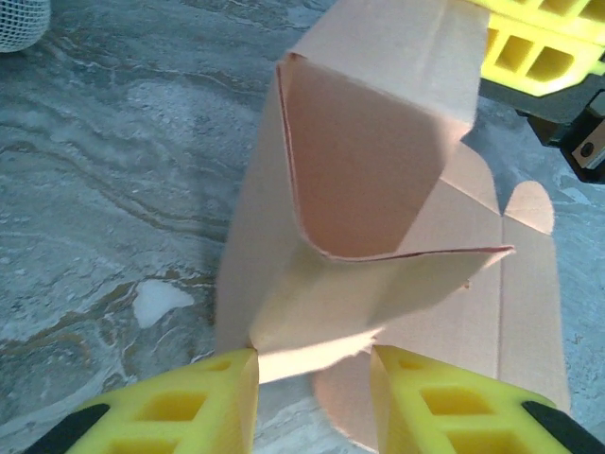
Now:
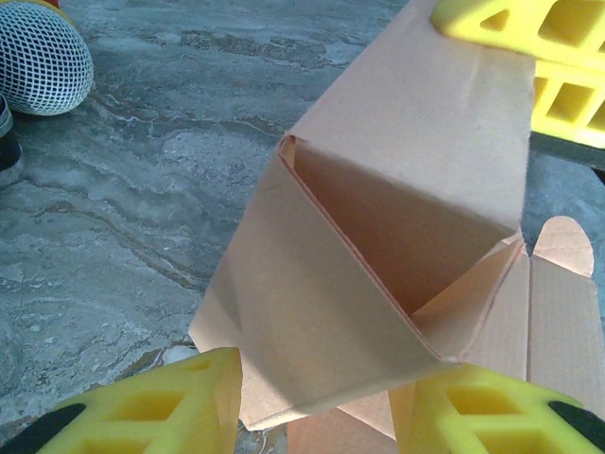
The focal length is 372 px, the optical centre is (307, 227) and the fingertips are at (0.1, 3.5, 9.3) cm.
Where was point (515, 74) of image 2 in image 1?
[473, 20]
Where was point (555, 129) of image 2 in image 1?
[501, 76]
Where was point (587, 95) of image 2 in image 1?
[528, 47]
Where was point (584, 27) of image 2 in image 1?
out of view
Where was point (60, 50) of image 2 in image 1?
out of view
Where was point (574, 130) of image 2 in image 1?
[515, 78]
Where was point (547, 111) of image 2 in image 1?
[496, 60]
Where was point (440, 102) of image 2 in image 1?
[412, 36]
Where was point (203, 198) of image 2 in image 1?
[170, 146]
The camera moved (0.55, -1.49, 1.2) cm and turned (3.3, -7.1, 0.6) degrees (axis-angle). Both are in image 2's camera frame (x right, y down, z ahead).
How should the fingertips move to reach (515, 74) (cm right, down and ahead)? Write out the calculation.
Same point in image 1: (473, 20)
Lens distortion: small
With the camera's turn undone = (473, 20) rotated by (-3.3, 7.1, -0.6) degrees = (523, 33)
Shift in y = 33 - 74 = -41 px
Pixels from centre = 33 - 227 = -194 px
Depth = (focal length * move down - pixels from centre * move ahead) / shift = (372 * (-1.49) - (-194) * 1.2) / (-41) = (-554.28 - (-232.8)) / (-41) = -321.48 / (-41) = 7.8 cm
Right of the camera = (x - centre x) * depth / focal length = (515 - 307) * 7.8 / 372 = 4.4 cm
Down from the camera = (y - centre y) * depth / focal length = (74 - 227) * 7.8 / 372 = -3.2 cm
Offset = (right, down, depth) - fingertips = (4.4, -3.2, 7.8) - (0.1, 3.5, 9.3) = (4.3, -6.7, -1.5) cm
Is that point where the fingertips would close? no
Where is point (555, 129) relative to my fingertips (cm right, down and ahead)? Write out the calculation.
Same point in image 1: (501, 76)
Lens distortion: small
With the camera's turn undone = (501, 76) rotated by (-3.3, 7.1, -0.6) degrees = (557, 88)
Shift in y = 88 - 129 = -41 px
Pixels from centre = 88 - 227 = -139 px
Depth = (focal length * move down - pixels from centre * move ahead) / shift = (372 * (-1.49) - (-139) * 1.2) / (-41) = (-554.28 - (-166.8)) / (-41) = -387.48 / (-41) = 9.5 cm
Right of the camera = (x - centre x) * depth / focal length = (555 - 307) * 9.5 / 372 = 6.3 cm
Down from the camera = (y - centre y) * depth / focal length = (129 - 227) * 9.5 / 372 = -2.5 cm
Offset = (right, down, depth) - fingertips = (6.3, -2.5, 9.5) - (0.1, 3.5, 9.3) = (6.2, -6.0, 0.2) cm
Is that point where the fingertips would close? no
